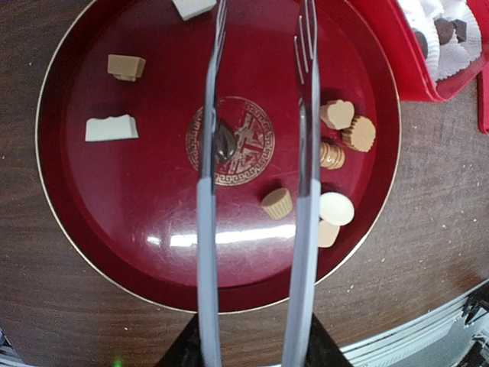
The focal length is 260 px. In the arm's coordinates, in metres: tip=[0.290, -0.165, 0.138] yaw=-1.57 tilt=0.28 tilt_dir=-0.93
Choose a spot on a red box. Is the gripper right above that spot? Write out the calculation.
Red box: pixel (384, 15)
Where the gripper would land: (219, 216)
Offset right in the image ≈ 0.125 m
Offset up in the image ≈ 0.172 m
Image right, in the arm's axes = (cos(yaw), sin(yaw)) = (cos(-1.57), sin(-1.57)) = (0.001, -1.000)
Image up, in the arm's axes = (-sin(yaw), cos(yaw)) = (1.000, 0.001)
Move = offset right · image right + offset up · image up = 0.125 · (0.001, -1.000) + 0.172 · (1.000, 0.001) = (0.172, -0.125) m
Goal = tip + move = (0.290, -0.165) + (0.172, -0.125) = (0.462, -0.290) m
Length of the move = √(0.172² + (-0.125)²) = 0.213 m
Lined up (within 0.02 m)? 0.213 ≥ 0.02, so no
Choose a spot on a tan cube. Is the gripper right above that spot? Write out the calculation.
Tan cube: pixel (126, 68)
Where the gripper would land: (219, 216)
Offset right in the image ≈ -0.066 m
Offset up in the image ≈ 0.118 m
Image right, in the arm's axes = (cos(yaw), sin(yaw)) = (cos(-1.57), sin(-1.57)) = (0.001, -1.000)
Image up, in the arm's axes = (-sin(yaw), cos(yaw)) = (1.000, 0.001)
Move = offset right · image right + offset up · image up = -0.066 · (0.001, -1.000) + 0.118 · (1.000, 0.001) = (0.118, 0.066) m
Goal = tip + move = (0.290, -0.165) + (0.118, 0.066) = (0.408, -0.099) m
Length of the move = √(0.118² + 0.066²) = 0.135 m
Lined up (within 0.02 m)? 0.135 ≥ 0.02, so no
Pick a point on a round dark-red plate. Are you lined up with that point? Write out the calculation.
Round dark-red plate: pixel (121, 195)
Where the gripper would land: (219, 216)
Offset right in the image ≈ -0.081 m
Offset up in the image ≈ 0.023 m
Image right, in the arm's axes = (cos(yaw), sin(yaw)) = (cos(-1.57), sin(-1.57)) = (0.001, -1.000)
Image up, in the arm's axes = (-sin(yaw), cos(yaw)) = (1.000, 0.001)
Move = offset right · image right + offset up · image up = -0.081 · (0.001, -1.000) + 0.023 · (1.000, 0.001) = (0.023, 0.081) m
Goal = tip + move = (0.290, -0.165) + (0.023, 0.081) = (0.313, -0.084) m
Length of the move = √(0.023² + 0.081²) = 0.084 m
Lined up (within 0.02 m)? 0.084 ≥ 0.02, so no
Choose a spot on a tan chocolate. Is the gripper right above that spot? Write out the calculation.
Tan chocolate: pixel (359, 137)
Where the gripper would land: (219, 216)
Offset right in the image ≈ 0.115 m
Offset up in the image ≈ 0.068 m
Image right, in the arm's axes = (cos(yaw), sin(yaw)) = (cos(-1.57), sin(-1.57)) = (0.001, -1.000)
Image up, in the arm's axes = (-sin(yaw), cos(yaw)) = (1.000, 0.001)
Move = offset right · image right + offset up · image up = 0.115 · (0.001, -1.000) + 0.068 · (1.000, 0.001) = (0.068, -0.115) m
Goal = tip + move = (0.290, -0.165) + (0.068, -0.115) = (0.358, -0.280) m
Length of the move = √(0.068² + (-0.115)²) = 0.134 m
Lined up (within 0.02 m)? 0.134 ≥ 0.02, so no
